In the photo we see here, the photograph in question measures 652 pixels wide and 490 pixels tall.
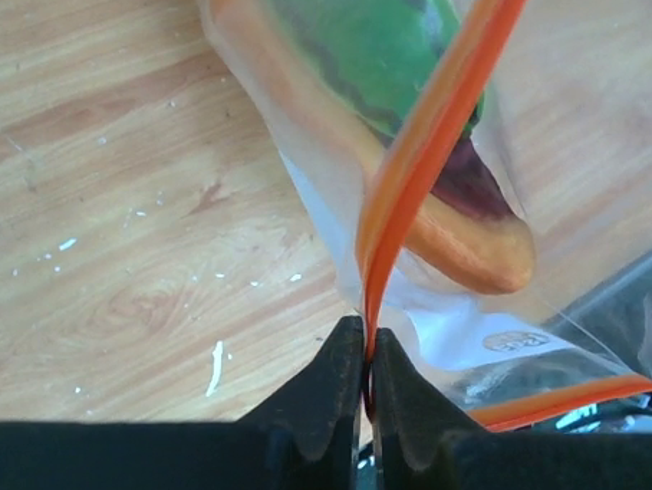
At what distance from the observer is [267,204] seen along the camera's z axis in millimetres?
329

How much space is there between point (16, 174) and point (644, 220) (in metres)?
0.472

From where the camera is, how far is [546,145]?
0.410 meters

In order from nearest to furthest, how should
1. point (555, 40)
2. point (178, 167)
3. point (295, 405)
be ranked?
point (295, 405)
point (178, 167)
point (555, 40)

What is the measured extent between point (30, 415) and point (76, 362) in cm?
3.5

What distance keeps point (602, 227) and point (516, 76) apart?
6.22 inches

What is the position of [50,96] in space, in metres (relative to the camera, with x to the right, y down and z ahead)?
(-0.129, -0.070, 0.275)

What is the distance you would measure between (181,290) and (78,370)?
0.067 metres

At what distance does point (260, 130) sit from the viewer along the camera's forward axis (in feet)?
1.048

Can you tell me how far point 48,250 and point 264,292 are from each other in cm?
11.7

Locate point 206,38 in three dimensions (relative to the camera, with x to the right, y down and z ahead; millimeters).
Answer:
(-62, -107, 298)

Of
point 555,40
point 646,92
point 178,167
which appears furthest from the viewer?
point 646,92

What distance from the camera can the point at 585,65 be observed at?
0.412 metres

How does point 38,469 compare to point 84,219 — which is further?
point 84,219

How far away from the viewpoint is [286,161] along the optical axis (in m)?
0.329

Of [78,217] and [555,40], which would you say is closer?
[78,217]

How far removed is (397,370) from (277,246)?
0.774 ft

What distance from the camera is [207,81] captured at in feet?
0.993

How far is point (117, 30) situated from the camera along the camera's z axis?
0.281m

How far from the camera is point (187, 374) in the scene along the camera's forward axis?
328 mm

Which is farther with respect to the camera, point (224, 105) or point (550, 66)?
point (550, 66)

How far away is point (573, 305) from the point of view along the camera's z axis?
18.00 inches

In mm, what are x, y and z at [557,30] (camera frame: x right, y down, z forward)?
(167, -154, 395)
